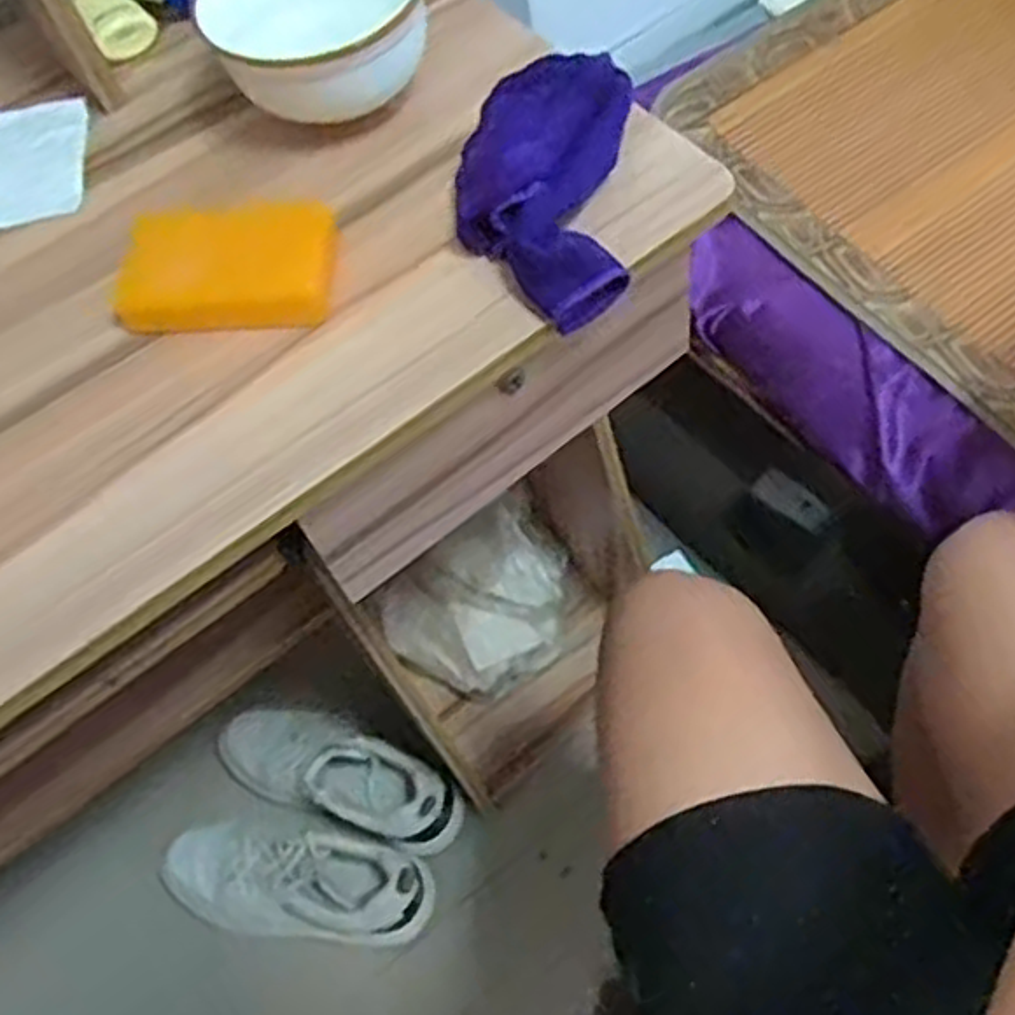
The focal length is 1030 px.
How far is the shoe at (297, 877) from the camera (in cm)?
107.0
